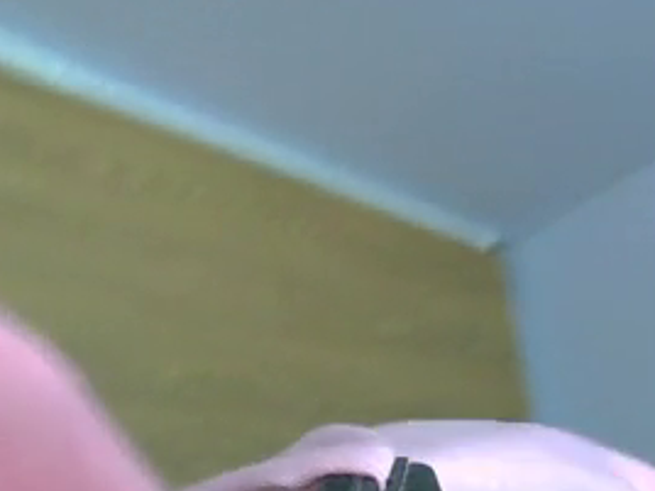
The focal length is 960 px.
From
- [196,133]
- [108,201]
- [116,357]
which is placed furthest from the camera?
[196,133]

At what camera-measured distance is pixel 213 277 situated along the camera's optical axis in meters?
0.860

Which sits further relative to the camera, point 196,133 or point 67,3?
point 196,133

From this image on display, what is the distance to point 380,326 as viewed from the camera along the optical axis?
3.219 ft

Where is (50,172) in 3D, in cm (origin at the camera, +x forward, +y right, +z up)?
(80.1, -21.9, 5.6)

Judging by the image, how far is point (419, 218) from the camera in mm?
1055

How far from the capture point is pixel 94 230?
0.801 metres

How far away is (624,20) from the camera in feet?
2.713

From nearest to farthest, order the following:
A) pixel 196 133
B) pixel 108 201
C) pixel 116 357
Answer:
pixel 116 357 → pixel 108 201 → pixel 196 133

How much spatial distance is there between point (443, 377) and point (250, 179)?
0.287 m

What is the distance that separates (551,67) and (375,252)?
28.0 centimetres

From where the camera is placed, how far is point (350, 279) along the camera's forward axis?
0.988 meters

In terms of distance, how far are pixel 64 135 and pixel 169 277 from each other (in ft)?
0.468

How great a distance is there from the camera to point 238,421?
2.610 ft

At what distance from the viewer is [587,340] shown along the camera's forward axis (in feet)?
3.332

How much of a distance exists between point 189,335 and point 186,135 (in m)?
0.195

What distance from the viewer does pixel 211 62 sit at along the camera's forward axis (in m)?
0.824

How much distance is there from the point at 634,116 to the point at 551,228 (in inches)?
7.51

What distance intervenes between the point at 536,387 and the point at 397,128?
1.113 feet

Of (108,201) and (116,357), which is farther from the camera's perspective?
(108,201)

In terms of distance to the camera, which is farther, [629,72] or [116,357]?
[629,72]

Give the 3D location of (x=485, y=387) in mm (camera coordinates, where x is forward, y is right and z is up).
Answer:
(1049, 176, -158)

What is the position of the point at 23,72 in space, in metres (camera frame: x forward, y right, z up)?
(0.811, -0.240, 0.135)
